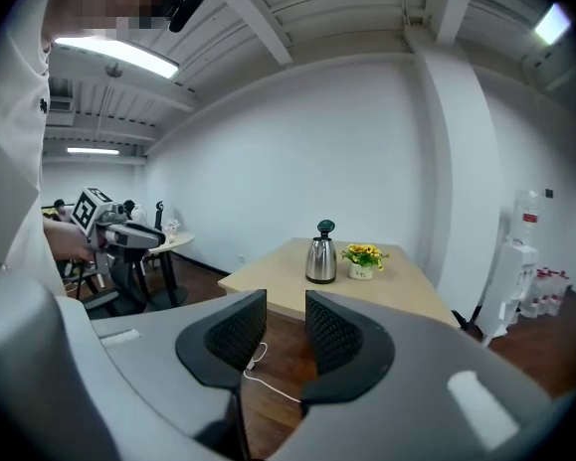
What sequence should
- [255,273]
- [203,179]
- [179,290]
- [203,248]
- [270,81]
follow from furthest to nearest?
[203,248] > [203,179] > [179,290] > [270,81] > [255,273]

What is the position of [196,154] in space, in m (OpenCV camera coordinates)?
(-1.528, -1.250, 2.069)

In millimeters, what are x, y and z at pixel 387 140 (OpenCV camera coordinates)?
(874, -765, 1035)

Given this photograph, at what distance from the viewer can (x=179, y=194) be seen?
2.45 meters

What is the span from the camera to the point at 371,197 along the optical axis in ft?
3.92

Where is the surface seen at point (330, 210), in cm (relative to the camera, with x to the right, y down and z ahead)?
(40.1, -18.8, 136.7)

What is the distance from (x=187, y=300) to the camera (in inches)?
60.93

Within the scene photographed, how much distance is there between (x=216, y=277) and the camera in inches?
84.67

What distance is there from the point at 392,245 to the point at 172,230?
2378mm

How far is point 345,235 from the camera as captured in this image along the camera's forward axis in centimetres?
135.0

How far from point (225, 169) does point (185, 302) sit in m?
1.77

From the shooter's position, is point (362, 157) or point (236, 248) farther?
point (236, 248)

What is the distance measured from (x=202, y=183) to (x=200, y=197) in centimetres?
22.8

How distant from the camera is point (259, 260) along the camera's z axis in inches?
38.30

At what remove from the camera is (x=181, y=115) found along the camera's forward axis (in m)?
2.08

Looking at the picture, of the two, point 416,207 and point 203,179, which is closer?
point 416,207

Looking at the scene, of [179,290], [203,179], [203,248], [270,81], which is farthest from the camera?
[203,248]

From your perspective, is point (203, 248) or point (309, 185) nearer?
point (309, 185)

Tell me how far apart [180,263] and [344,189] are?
3108mm

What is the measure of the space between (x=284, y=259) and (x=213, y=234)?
5.293ft

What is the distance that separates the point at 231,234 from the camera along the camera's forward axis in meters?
1.98

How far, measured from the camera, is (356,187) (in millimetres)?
1232

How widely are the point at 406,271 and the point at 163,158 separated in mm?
4486
